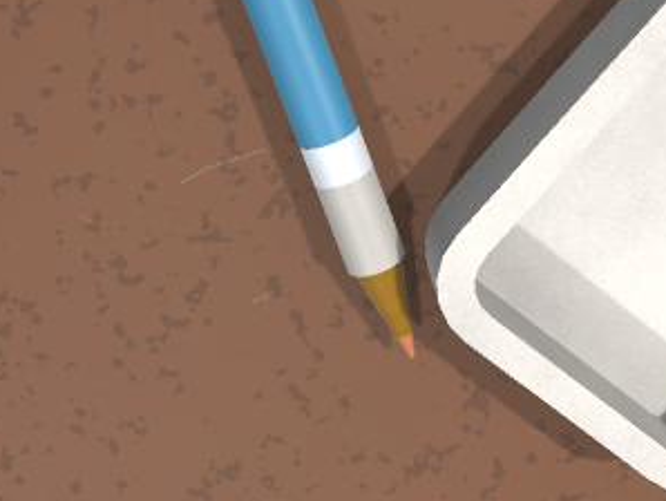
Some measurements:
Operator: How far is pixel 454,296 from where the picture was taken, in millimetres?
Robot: Roughly 275 millimetres.
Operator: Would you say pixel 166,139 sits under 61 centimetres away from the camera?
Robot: Yes.
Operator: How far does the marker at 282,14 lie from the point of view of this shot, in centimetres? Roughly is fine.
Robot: Roughly 26 centimetres.
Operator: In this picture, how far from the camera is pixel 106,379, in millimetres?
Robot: Roughly 302 millimetres.
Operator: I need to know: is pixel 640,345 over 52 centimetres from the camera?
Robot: No.
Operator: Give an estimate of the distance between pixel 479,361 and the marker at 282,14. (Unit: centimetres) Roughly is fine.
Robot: Roughly 10 centimetres.
